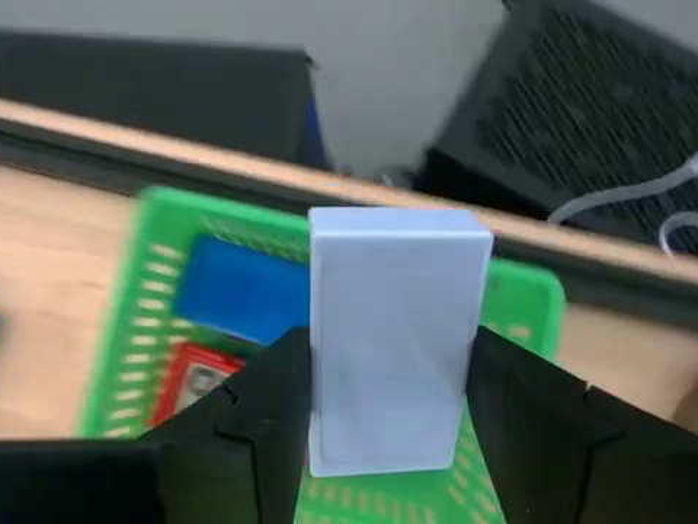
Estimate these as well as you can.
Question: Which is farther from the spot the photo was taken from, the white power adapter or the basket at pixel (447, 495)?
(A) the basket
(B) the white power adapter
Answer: A

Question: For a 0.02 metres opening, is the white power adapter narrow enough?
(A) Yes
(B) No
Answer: B

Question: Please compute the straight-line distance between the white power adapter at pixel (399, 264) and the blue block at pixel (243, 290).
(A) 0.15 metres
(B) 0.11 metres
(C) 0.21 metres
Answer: B

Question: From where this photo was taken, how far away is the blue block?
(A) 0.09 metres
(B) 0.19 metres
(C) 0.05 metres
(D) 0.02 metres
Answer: B

